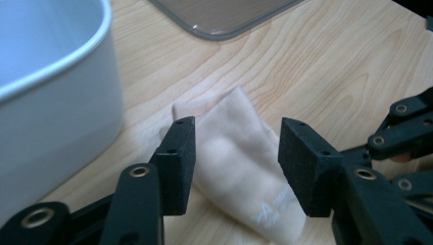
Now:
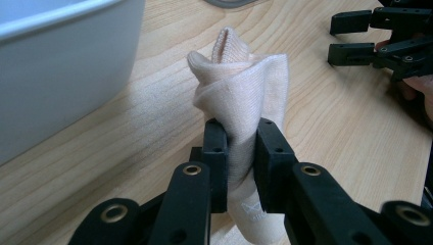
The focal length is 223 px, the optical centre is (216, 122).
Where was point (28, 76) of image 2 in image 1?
out of view
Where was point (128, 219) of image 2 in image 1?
on the gripper
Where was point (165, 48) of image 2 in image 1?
[160, 90]
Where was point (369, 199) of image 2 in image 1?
hidden
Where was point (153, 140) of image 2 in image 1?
hidden
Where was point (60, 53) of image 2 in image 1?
[17, 124]
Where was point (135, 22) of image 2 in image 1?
[102, 79]
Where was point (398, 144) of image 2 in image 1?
out of view
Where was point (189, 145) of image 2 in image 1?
hidden
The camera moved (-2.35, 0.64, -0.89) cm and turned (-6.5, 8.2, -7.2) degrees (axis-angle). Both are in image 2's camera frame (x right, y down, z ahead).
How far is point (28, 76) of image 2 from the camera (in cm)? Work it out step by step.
Same point in image 1: out of view, so can't triangulate
Depth ~ 6.7 cm
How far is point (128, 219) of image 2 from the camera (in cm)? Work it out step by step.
Same point in image 1: it moves with the camera, so can't triangulate
Depth ~ 5.4 cm
